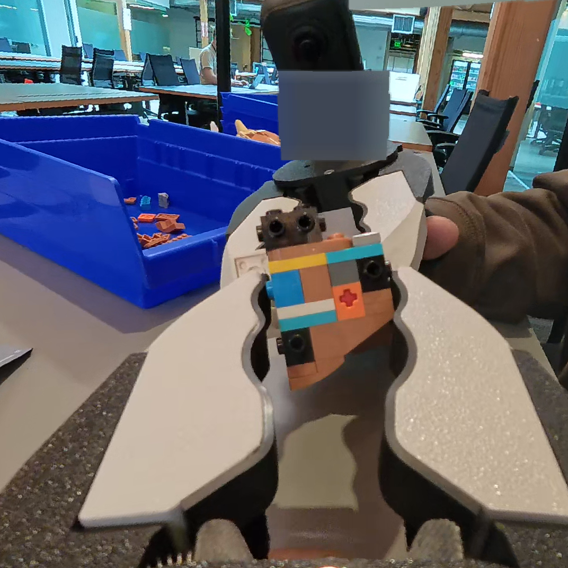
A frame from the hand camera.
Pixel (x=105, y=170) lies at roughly 57.0 centimetres from the camera.
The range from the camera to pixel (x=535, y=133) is 424.2 centimetres.
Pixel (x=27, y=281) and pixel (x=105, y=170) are 23.6 centimetres apart.
